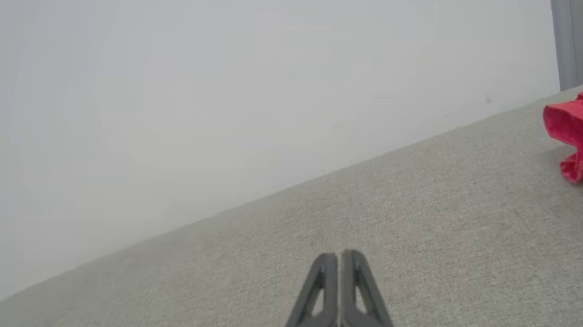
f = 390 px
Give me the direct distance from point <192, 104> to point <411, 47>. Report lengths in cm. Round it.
About 34 centimetres.
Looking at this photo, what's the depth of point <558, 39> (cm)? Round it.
About 56 centimetres.
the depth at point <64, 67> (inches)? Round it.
About 25 inches.
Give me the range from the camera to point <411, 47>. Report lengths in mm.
About 576 millimetres.
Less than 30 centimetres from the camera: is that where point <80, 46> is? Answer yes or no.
No.
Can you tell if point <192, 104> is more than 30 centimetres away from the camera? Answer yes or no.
Yes.
